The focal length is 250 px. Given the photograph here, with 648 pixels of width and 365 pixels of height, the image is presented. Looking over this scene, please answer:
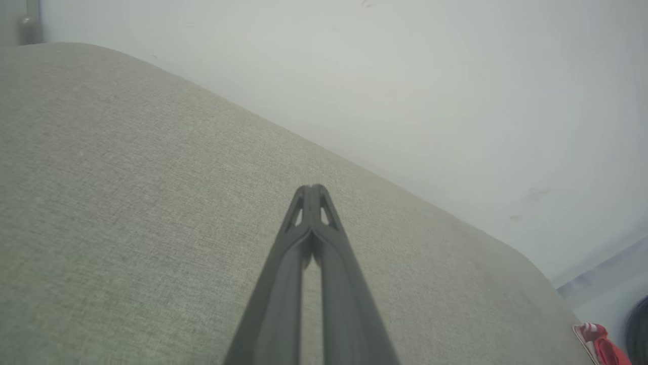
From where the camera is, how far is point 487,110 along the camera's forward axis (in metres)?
0.61

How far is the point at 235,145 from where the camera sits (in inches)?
12.59

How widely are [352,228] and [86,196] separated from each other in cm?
25.3

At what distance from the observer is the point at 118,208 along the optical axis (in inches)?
7.30

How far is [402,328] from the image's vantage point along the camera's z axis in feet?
0.77

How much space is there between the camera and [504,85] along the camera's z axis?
0.58m

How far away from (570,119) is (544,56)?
0.20m

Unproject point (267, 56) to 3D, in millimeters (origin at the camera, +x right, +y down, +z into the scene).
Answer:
(-131, -270, 564)

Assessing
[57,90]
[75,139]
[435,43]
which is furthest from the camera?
[435,43]

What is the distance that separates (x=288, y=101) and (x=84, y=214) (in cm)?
50.0

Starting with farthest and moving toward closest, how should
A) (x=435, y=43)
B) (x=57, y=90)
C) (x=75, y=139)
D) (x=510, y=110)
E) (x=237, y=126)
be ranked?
1. (x=510, y=110)
2. (x=435, y=43)
3. (x=237, y=126)
4. (x=57, y=90)
5. (x=75, y=139)

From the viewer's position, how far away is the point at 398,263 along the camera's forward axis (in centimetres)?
30.2

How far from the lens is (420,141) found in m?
0.66

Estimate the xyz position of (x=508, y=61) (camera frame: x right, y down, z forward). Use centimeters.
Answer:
(42.0, -25.7, 55.5)

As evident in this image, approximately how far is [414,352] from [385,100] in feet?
1.71

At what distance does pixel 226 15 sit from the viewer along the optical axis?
1.722ft

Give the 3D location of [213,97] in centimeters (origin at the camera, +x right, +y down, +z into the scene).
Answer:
(-19.0, -13.1, 42.0)

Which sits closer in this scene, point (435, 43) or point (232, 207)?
point (232, 207)

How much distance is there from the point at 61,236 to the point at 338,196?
271 millimetres

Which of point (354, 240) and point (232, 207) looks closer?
point (232, 207)

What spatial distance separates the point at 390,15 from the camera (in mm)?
516

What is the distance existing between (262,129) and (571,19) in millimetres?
697

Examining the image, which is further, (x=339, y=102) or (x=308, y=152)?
(x=339, y=102)
